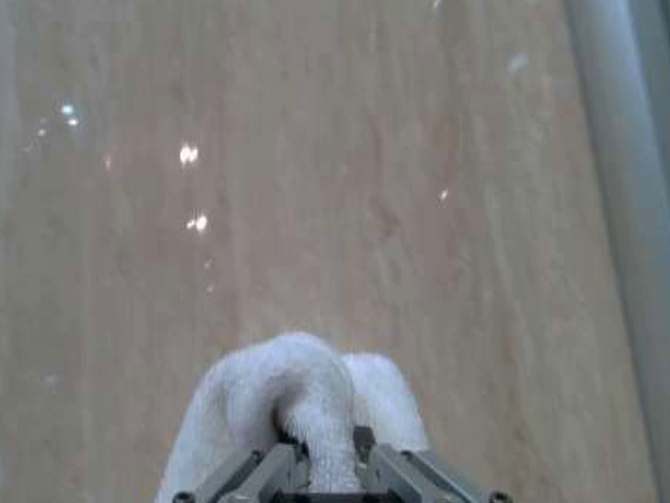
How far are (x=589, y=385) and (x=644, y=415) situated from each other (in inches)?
1.28

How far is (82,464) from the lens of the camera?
232mm

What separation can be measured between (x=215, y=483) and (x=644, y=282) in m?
0.254

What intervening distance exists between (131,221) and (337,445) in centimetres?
16.0

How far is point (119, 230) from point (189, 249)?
0.131 ft

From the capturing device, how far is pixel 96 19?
0.284 metres

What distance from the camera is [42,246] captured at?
9.92 inches

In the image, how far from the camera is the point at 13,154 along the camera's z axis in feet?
0.854

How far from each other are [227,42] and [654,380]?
0.285 m

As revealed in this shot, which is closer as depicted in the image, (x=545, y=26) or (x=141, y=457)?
(x=141, y=457)

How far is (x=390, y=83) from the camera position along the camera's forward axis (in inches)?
11.78

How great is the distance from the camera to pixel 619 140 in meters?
0.294

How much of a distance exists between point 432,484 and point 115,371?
17.7cm

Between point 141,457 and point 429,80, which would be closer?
point 141,457

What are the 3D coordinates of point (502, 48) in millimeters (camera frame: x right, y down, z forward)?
(106, -96, 314)

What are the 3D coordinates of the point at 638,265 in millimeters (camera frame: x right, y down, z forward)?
(172, 6, 280)

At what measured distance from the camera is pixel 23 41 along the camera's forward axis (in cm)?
27.5

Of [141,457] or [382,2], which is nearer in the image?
[141,457]

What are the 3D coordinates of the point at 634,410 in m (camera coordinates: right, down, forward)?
(0.169, 0.068, 0.275)

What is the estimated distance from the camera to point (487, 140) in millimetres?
300

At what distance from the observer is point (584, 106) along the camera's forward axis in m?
0.312
